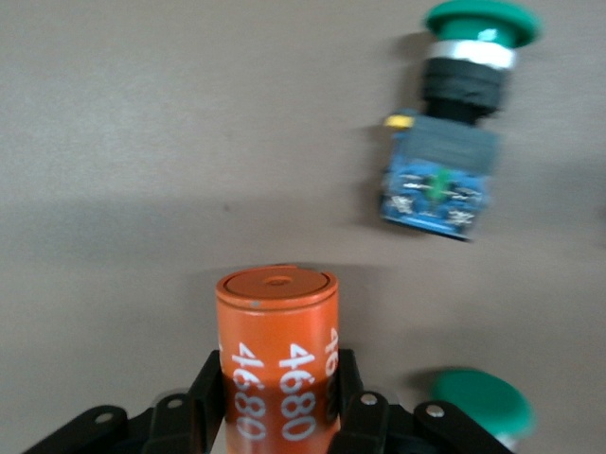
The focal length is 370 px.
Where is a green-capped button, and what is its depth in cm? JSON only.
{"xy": [506, 24], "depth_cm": 11.9}
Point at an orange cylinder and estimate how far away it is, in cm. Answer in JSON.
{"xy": [276, 311], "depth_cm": 11.5}
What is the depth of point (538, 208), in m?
0.156
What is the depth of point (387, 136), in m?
0.156
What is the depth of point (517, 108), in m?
0.150
